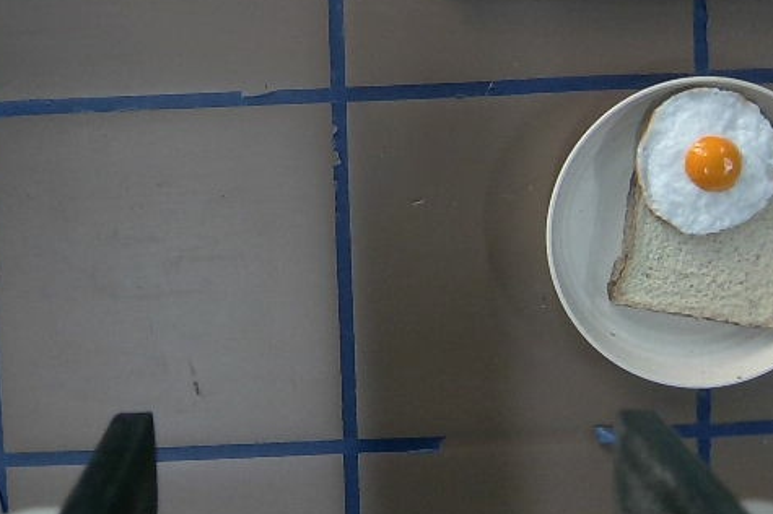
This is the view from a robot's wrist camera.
the egg offset left or right of the gripper = 0.230 metres to the right
the egg approach depth from the gripper tips = 0.310 metres
the plate near (668, 348) distance along gripper axis = 0.328 metres
the egg above/below tool axis (wrist cam) = 0.029 metres up
